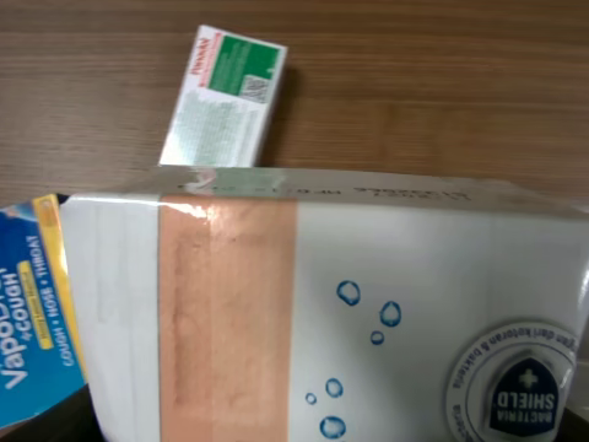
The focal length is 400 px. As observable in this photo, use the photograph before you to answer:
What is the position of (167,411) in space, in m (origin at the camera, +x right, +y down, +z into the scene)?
(-0.019, 0.029, 0.061)

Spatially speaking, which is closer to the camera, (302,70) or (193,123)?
(193,123)

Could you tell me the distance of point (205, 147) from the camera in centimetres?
22.2

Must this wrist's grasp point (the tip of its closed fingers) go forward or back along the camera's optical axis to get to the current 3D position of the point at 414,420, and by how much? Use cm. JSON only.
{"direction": "back", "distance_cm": 3.8}

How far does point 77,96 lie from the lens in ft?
0.815

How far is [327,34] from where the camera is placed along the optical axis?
0.254m

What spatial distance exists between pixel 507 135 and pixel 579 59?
7.5cm

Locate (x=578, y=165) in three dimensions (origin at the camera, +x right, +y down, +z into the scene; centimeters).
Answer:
(18.9, -3.7, 25.3)

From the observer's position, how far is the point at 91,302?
61mm

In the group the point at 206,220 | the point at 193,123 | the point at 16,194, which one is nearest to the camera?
the point at 206,220

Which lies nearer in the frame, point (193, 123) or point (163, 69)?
point (193, 123)

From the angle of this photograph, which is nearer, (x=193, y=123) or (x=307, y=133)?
(x=193, y=123)

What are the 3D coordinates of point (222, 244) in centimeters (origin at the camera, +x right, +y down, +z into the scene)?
(-1.0, 0.3, 5.6)

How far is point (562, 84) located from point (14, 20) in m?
0.352

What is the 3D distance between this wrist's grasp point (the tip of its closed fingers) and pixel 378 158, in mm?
179

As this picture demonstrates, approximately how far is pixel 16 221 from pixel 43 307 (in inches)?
1.87

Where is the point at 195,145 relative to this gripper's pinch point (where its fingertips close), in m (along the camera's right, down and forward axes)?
(-0.058, -0.075, 0.127)

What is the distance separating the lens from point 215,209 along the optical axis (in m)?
0.055

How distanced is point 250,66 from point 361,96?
73 millimetres

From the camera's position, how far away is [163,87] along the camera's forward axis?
0.250 meters

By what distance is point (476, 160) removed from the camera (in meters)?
0.252

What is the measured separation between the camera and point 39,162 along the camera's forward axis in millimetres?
246

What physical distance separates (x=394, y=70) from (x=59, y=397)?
10.59 inches

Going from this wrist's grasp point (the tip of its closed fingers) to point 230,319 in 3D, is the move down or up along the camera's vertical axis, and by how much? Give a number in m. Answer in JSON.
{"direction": "up", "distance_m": 0.020}

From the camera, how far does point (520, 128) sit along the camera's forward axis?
0.254m

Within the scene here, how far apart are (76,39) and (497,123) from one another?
0.271 metres

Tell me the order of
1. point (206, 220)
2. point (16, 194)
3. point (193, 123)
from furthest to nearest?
point (16, 194)
point (193, 123)
point (206, 220)
